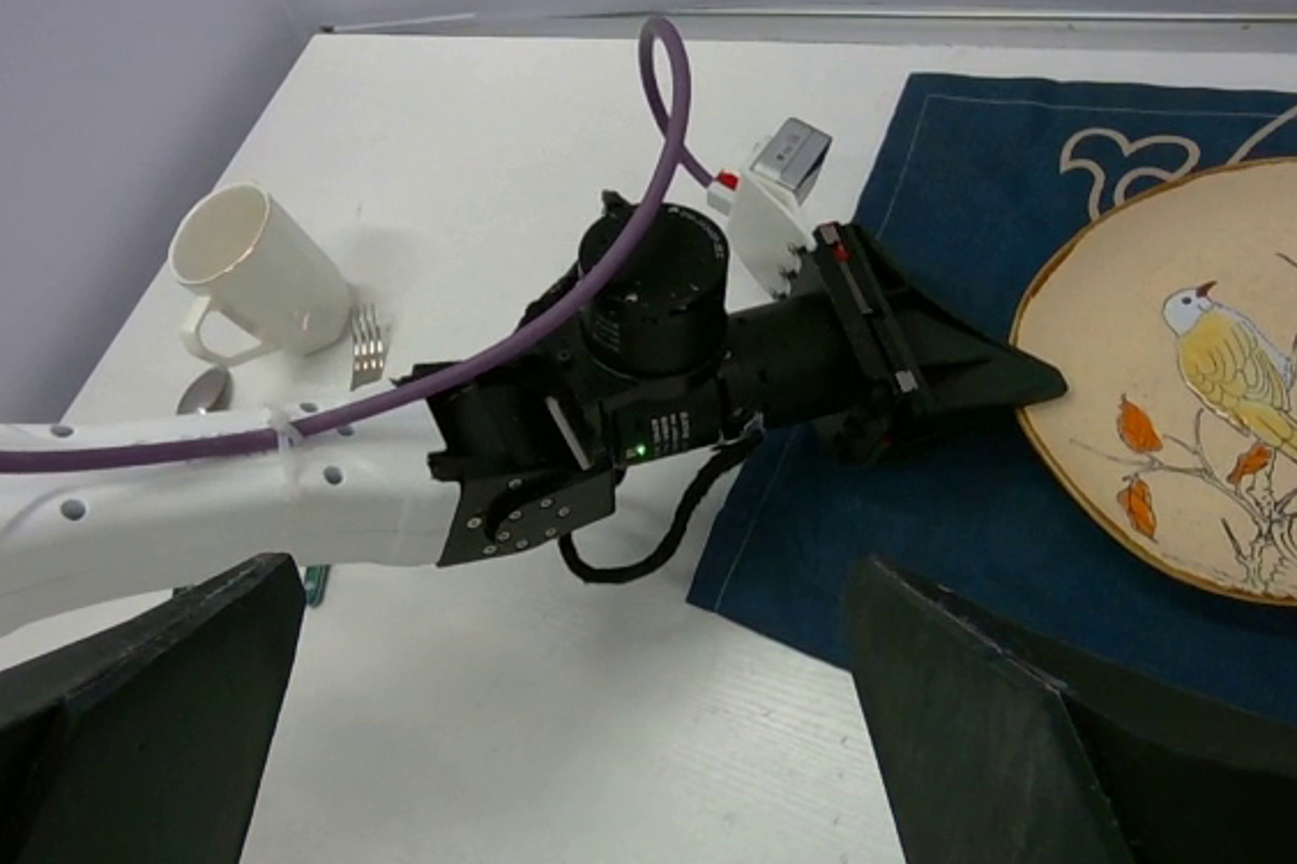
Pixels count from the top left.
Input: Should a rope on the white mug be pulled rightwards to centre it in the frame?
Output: yes
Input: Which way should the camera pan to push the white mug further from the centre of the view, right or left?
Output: right
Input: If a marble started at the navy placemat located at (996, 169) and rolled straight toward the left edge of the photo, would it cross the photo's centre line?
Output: yes
